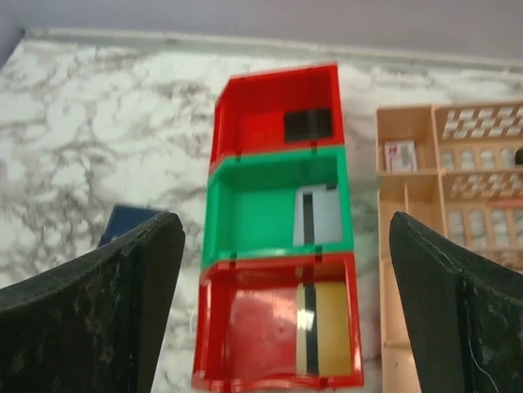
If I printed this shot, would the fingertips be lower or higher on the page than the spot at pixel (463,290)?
higher
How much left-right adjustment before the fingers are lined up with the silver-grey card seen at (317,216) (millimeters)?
28 mm to the right
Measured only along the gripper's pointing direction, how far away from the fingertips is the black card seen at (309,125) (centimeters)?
32.9 cm
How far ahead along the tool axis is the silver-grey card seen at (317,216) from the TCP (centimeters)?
19.7 cm
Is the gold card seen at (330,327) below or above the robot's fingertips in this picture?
below
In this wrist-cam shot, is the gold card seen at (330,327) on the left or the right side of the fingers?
right
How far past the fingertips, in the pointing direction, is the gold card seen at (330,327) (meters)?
0.069 m
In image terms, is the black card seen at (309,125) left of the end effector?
nope
